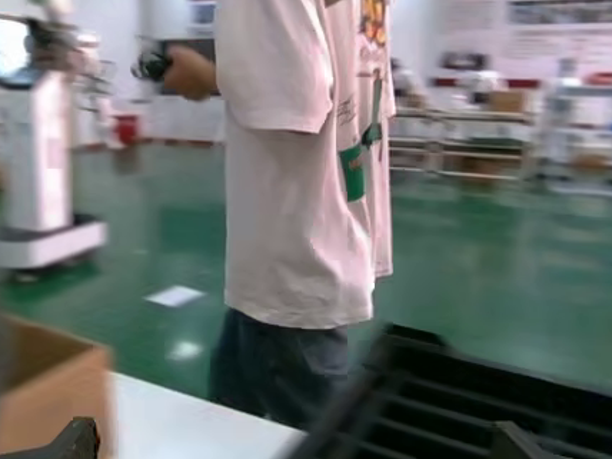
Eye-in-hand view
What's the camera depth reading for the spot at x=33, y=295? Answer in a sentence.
Along the camera's viewing axis, the spot at x=33, y=295 is 2.85 meters out.

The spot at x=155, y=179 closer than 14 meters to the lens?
yes

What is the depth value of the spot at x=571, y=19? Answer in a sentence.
The distance from the camera to the spot at x=571, y=19 is 5.83 meters.

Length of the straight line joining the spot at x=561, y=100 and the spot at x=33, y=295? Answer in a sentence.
The spot at x=33, y=295 lies at a distance from the spot at x=561, y=100 of about 5.29 meters.

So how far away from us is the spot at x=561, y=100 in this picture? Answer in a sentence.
By my estimate, the spot at x=561, y=100 is 5.85 meters from the camera.

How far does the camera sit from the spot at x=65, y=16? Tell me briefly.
The depth of the spot at x=65, y=16 is 3.08 meters.

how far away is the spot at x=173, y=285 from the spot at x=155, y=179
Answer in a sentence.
The distance separating the spot at x=155, y=179 and the spot at x=173, y=285 is roughly 2.98 meters.

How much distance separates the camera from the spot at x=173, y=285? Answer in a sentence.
The distance from the camera to the spot at x=173, y=285 is 3.10 meters.

